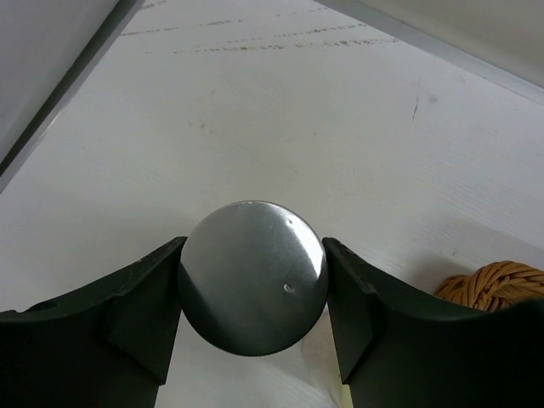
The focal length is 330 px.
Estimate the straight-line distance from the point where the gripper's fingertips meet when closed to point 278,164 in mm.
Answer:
159

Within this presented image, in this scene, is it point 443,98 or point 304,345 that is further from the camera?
point 443,98

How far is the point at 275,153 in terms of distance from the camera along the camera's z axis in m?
0.300

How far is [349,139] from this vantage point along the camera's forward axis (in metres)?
0.303

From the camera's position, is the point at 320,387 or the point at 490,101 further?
the point at 490,101

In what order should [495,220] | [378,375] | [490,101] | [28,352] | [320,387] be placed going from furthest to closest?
1. [490,101]
2. [495,220]
3. [320,387]
4. [378,375]
5. [28,352]

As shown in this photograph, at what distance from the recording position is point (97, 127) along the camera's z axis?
30.6 cm

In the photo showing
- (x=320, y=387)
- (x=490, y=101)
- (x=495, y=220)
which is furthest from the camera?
(x=490, y=101)

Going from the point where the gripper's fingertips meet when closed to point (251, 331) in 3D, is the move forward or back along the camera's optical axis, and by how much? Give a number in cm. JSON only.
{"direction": "back", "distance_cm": 3.3}

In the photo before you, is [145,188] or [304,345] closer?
[304,345]

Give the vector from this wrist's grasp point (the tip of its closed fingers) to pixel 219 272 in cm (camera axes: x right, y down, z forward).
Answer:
(-1.2, 0.7, -2.8)

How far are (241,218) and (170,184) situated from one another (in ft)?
0.603

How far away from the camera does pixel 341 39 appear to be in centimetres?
32.6

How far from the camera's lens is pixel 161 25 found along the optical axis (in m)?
0.330

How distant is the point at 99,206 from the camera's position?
28.9 cm

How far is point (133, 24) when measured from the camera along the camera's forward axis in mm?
330

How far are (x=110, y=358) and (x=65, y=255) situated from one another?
24.6 cm

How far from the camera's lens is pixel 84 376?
66 millimetres

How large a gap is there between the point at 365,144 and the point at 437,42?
13.7 centimetres

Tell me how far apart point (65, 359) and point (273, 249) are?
76 millimetres

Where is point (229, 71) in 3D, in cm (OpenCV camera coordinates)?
(-3.5, -13.2, 31.8)

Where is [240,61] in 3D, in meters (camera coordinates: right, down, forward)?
(-0.024, -0.143, 0.321)

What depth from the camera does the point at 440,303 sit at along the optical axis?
7.6cm

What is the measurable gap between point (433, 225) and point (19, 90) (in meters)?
0.410

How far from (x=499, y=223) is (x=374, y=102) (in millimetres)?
154

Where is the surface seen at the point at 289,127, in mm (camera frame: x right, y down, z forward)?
(22, -75, 306)

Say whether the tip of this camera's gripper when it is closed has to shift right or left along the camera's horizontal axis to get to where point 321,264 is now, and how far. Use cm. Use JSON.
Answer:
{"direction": "right", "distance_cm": 2.5}
